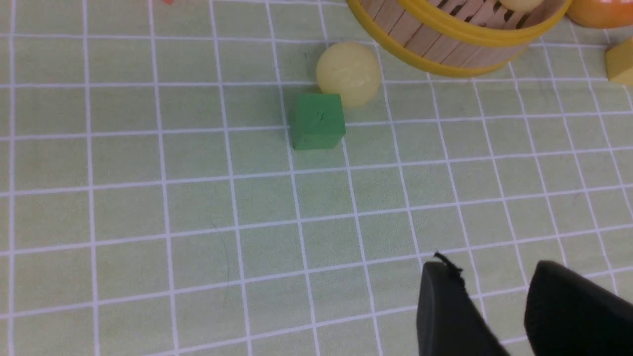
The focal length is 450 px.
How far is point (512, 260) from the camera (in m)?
0.391
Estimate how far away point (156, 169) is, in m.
0.330
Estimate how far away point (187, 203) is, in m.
0.329
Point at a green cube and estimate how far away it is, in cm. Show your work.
Pixel: (317, 120)
Edge pixels: (315, 93), (318, 149)
Size in the image = √((318 - 315)² + (149 - 93)²) = 56 px
Actual size ≈ 4.5 cm
Distance from the camera = focal length · actual size / size in the image = 450 · 4.5 / 56 = 36.2 cm
